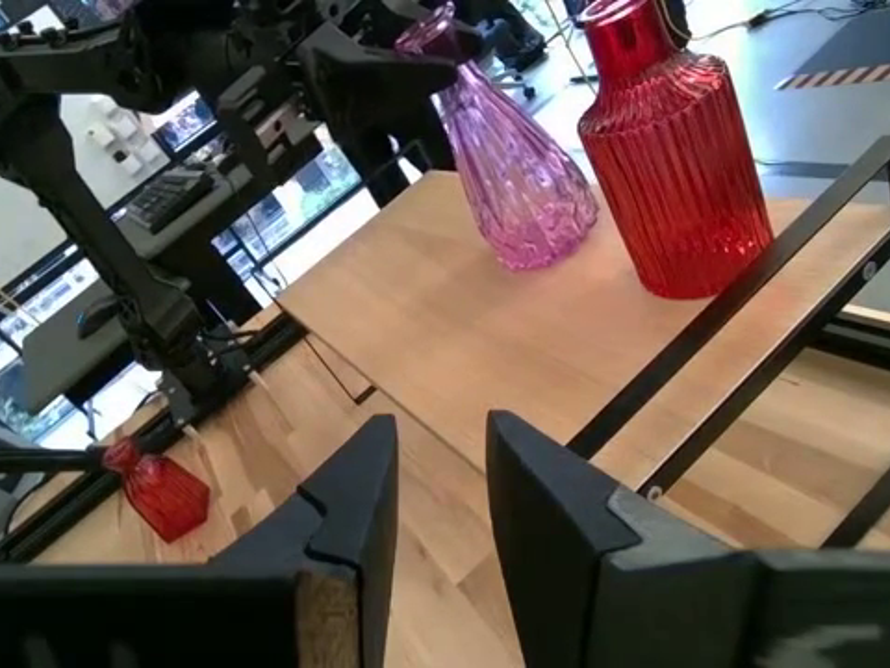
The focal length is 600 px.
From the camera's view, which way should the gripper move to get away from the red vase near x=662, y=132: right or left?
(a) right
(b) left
b
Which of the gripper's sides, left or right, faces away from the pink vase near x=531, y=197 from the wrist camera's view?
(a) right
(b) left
b
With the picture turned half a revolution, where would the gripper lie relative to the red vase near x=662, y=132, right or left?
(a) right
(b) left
a
